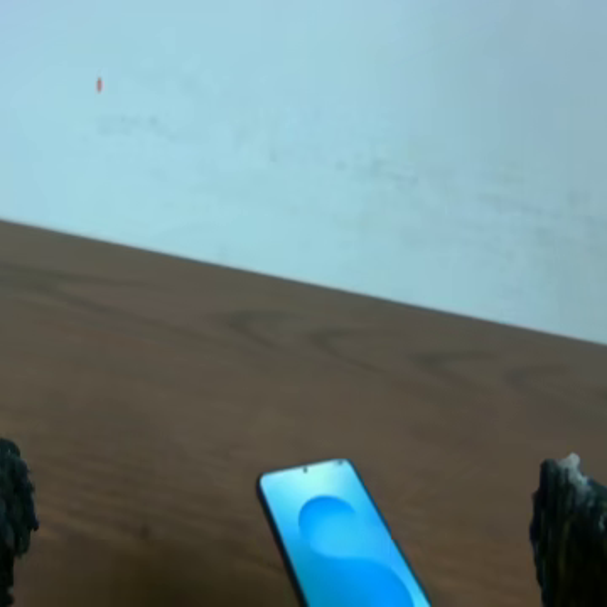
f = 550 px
Relative to my fingers, the phone is on my right.
The forward offset of the phone from the gripper's fingertips along the gripper's axis is 16.0 cm.
In the tool frame, the up-or-down offset from the tool line to the phone is 22.1 cm down.
